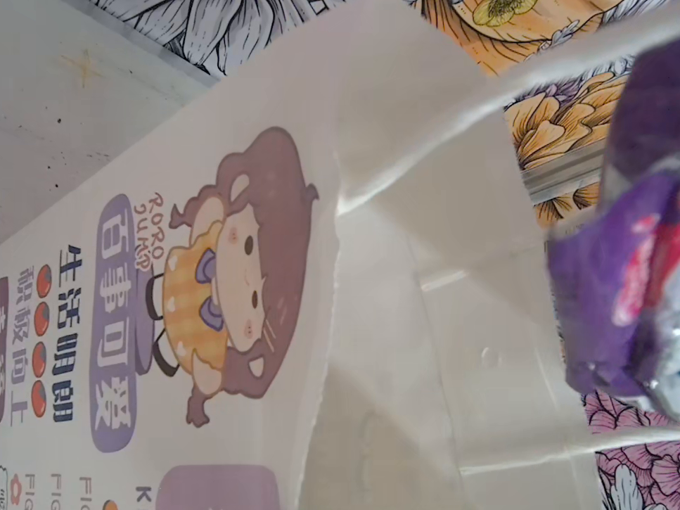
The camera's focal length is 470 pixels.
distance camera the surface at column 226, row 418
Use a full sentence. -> By my estimate, the surface at column 226, row 418 is 4.3 inches from the camera.
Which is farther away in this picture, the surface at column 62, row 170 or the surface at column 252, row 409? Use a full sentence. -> Of the surface at column 62, row 170 and the surface at column 252, row 409, the camera is farther from the surface at column 62, row 170.
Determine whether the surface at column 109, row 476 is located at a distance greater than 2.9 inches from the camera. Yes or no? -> yes
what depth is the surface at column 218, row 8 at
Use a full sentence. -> In this image, the depth of the surface at column 218, row 8 is roughly 17.3 inches.
